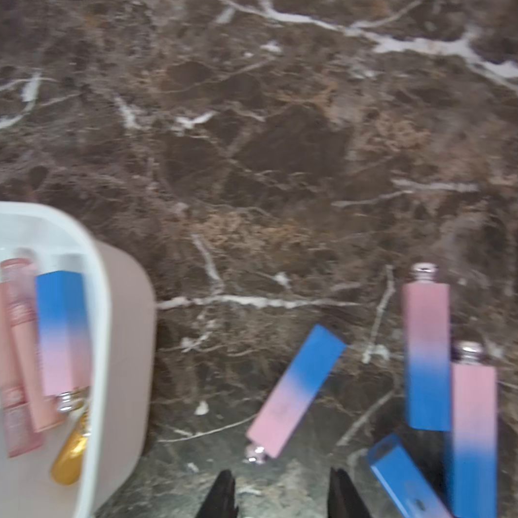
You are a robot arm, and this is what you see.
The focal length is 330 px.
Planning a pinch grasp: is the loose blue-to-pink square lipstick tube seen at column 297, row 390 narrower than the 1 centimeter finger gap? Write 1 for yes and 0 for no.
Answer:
0
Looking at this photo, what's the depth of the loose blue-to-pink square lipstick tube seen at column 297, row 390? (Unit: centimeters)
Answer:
I'd estimate 17.6 centimeters.
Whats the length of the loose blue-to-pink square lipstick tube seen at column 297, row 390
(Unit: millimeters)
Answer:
79 millimeters or so.
